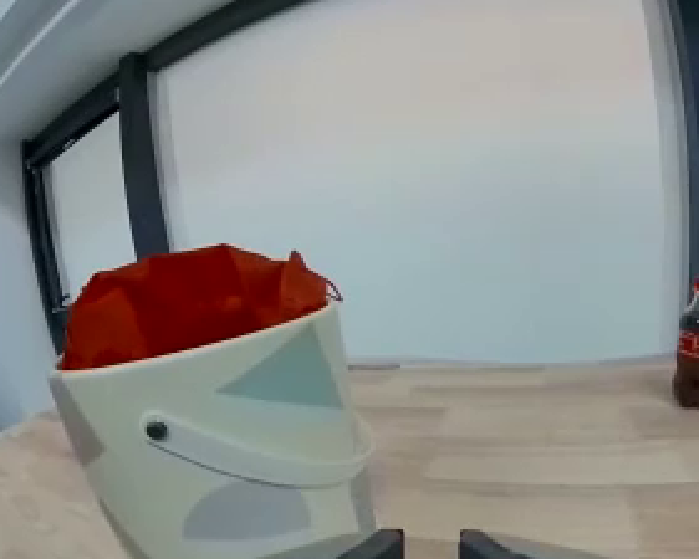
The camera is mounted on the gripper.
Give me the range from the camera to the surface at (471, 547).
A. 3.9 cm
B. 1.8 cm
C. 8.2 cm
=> C. 8.2 cm
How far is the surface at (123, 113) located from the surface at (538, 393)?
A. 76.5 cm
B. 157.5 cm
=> B. 157.5 cm
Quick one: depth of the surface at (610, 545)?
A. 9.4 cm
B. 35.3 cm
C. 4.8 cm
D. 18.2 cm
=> D. 18.2 cm
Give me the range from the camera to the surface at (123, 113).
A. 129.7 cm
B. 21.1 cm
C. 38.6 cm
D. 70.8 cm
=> A. 129.7 cm
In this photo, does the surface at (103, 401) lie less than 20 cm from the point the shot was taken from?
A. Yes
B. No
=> A. Yes
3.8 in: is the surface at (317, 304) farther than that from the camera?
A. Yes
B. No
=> A. Yes
